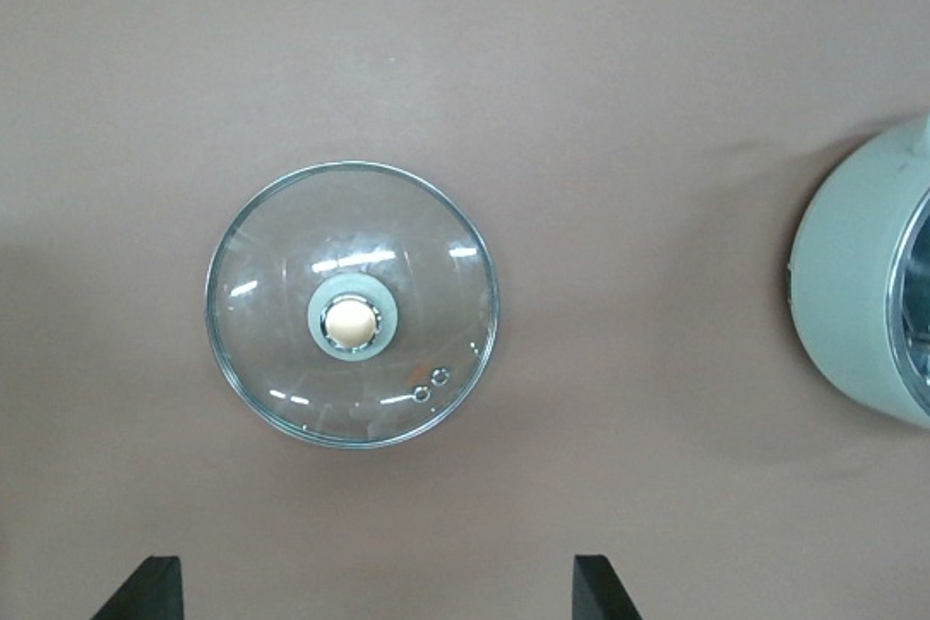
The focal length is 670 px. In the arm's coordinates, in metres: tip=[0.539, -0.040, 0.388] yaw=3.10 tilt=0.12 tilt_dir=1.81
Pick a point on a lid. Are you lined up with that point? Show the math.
Lid: pixel (353, 305)
Going straight down, the gripper lands at: (392, 305)
Offset right in the image ≈ -0.028 m
Offset up in the image ≈ 0.005 m
Image right, in the arm's axes = (cos(yaw), sin(yaw)) = (cos(3.10), sin(3.10)) = (-0.999, 0.042)
Image up, in the arm's axes = (-sin(yaw), cos(yaw)) = (-0.042, -0.999)
Move = offset right × image right + offset up × image up = -0.028 × (-0.999, 0.042) + 0.005 × (-0.042, -0.999) = (0.028, -0.006) m
Target = tip + move = (0.539, -0.040) + (0.028, -0.006) = (0.567, -0.046) m
Length of the move = √(0.028² + (-0.006)²) = 0.029 m
Lined up (within 0.02 m)? 0.029 ≥ 0.02, so no
